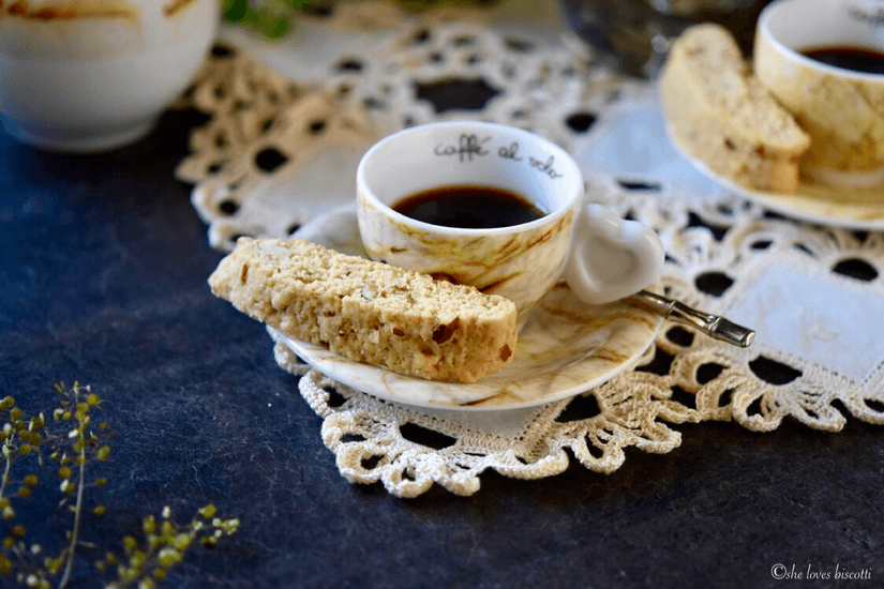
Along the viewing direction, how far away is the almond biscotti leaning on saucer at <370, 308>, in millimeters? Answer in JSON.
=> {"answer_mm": 324}
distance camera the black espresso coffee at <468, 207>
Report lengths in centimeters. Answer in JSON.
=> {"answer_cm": 36.2}
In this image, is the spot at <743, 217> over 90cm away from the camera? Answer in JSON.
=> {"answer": false}
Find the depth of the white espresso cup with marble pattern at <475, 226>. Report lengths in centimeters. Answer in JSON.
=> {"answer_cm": 35.3}
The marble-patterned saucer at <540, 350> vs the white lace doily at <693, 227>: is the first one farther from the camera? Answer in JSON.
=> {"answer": false}
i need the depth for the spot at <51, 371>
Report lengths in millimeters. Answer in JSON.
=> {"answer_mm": 352}
